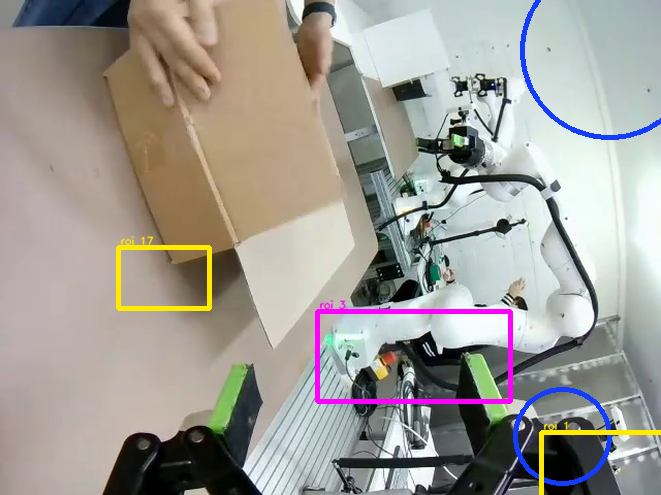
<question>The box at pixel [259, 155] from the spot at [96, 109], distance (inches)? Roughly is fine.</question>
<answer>8 in</answer>
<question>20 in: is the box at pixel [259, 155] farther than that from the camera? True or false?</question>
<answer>false</answer>
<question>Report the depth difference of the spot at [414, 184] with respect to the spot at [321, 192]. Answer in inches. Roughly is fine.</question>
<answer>85 in</answer>
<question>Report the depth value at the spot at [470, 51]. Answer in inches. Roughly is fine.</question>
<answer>104 in</answer>
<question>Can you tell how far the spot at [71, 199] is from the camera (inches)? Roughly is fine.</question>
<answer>12 in</answer>
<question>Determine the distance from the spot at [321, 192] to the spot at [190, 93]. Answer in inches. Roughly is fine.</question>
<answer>6 in</answer>
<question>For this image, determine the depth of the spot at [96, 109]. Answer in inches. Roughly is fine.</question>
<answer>13 in</answer>
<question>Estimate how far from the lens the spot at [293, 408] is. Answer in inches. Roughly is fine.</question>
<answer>33 in</answer>
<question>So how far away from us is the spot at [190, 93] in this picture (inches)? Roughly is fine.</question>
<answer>13 in</answer>
